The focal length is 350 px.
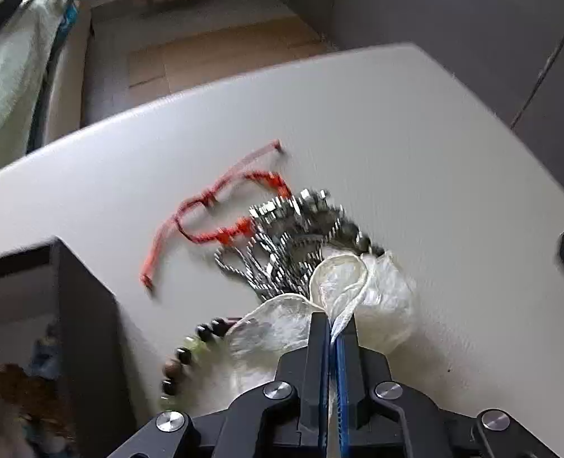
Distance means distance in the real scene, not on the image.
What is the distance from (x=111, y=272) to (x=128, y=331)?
1.35 inches

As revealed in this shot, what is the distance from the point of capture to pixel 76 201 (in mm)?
189

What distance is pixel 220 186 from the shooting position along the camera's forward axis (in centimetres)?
19.1

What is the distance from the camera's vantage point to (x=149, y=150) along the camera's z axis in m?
0.210

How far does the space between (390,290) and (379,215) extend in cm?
5.4

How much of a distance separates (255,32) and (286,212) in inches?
47.08

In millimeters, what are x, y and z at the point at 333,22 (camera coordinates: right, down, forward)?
(150, -692, 996)

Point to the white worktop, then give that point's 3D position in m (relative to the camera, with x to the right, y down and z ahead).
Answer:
[439,157], at (0.103, -0.048, 0.207)

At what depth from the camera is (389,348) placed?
0.455 feet

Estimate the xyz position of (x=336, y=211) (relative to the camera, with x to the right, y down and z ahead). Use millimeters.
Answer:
(29, -9, 181)

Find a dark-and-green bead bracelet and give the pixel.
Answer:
[190, 350]

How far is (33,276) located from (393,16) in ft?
2.992

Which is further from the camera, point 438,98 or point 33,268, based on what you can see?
point 438,98

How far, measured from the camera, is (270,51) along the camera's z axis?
3.431ft

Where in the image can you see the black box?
(19,381)

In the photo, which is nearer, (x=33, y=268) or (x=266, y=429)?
(x=266, y=429)

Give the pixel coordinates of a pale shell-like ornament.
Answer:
(383,292)

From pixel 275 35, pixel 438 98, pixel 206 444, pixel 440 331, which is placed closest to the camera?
pixel 206 444

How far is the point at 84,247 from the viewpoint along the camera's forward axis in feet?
0.569

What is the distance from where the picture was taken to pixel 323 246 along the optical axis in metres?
0.171

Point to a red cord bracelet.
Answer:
(215, 213)

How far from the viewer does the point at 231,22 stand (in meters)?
1.174
